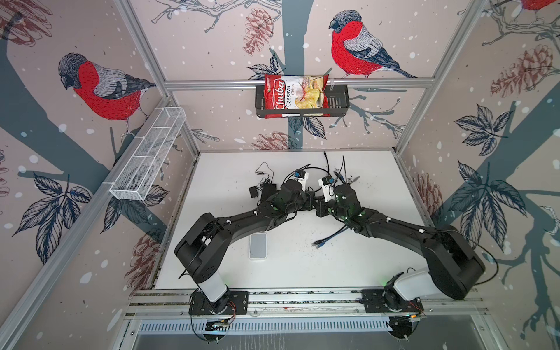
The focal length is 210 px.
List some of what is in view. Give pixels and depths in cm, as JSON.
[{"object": "thin black power cord", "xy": [264, 162], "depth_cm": 114.3}, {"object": "blue ethernet cable", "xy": [320, 244], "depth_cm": 87.8}, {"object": "black power adapter", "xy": [253, 190], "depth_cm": 105.7}, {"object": "red cassava chips bag", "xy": [307, 92], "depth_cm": 90.1}, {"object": "white grey flat device", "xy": [258, 242], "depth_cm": 87.2}]
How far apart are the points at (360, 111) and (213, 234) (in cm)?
94.4
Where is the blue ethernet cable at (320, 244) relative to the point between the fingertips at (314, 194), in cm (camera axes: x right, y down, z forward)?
2.8, 20.9, 1.0
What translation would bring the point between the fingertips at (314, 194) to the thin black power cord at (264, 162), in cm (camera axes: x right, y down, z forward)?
-23.2, -14.1, 27.6
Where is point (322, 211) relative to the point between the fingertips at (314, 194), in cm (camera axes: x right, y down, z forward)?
1.8, 5.1, -8.9
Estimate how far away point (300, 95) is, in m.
0.908
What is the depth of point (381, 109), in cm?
110.0
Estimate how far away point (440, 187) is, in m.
0.954
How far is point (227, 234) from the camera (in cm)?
47.0
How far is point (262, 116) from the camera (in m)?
0.949
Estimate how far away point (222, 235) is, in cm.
46.2
